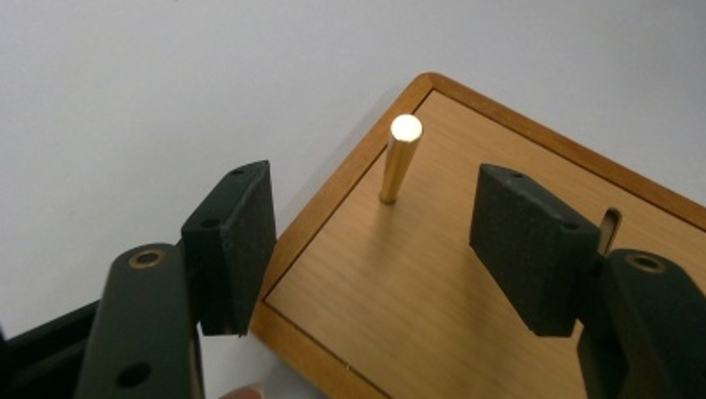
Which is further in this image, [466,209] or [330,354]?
[466,209]

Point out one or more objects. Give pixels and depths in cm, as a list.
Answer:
- brass peg [398, 161]: 10.7 cm
- wooden board [468, 288]: 12.9 cm

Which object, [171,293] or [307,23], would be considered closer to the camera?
[171,293]

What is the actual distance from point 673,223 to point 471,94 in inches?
3.55

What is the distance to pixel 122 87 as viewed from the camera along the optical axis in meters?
0.170

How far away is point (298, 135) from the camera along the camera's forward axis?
16.4 centimetres

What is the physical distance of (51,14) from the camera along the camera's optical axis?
0.191m

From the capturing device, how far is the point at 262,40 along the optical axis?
0.189 meters

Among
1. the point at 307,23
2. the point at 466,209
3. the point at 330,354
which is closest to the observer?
the point at 330,354

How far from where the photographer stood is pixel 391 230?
13.7 centimetres

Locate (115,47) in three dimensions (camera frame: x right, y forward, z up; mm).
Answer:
(-116, 182, 74)

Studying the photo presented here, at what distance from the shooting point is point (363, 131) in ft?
0.548

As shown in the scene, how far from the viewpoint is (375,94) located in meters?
0.176

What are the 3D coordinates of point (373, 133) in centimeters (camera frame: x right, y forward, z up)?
(0.9, 15.5, 2.7)

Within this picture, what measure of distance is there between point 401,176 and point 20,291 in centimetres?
13.4

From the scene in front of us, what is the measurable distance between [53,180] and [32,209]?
0.013 meters

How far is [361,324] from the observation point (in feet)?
0.396

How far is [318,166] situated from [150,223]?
6.8 cm
